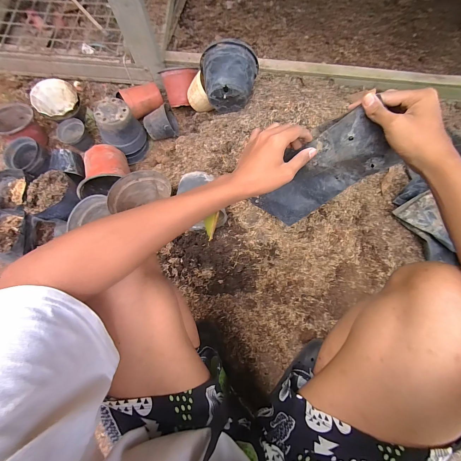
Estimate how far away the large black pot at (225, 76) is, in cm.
56.5
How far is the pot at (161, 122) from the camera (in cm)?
69.0
